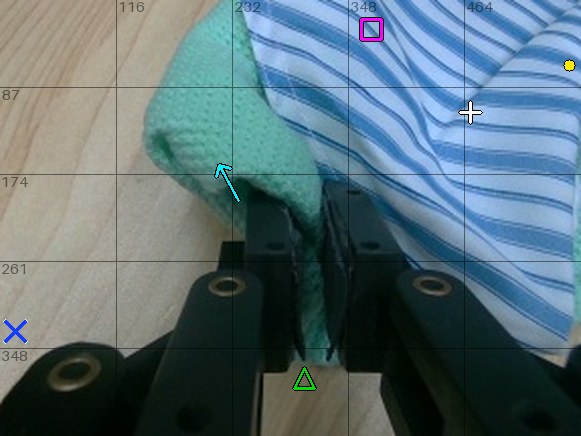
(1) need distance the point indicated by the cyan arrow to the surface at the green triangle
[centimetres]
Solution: 5.6 cm
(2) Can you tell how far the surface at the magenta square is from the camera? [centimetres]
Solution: 12.1 cm
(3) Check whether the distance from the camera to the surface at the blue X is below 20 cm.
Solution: Yes
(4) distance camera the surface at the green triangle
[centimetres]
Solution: 10.7 cm
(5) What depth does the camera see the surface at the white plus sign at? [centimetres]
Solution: 12.3 cm
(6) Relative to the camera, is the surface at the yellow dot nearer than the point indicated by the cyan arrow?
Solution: No
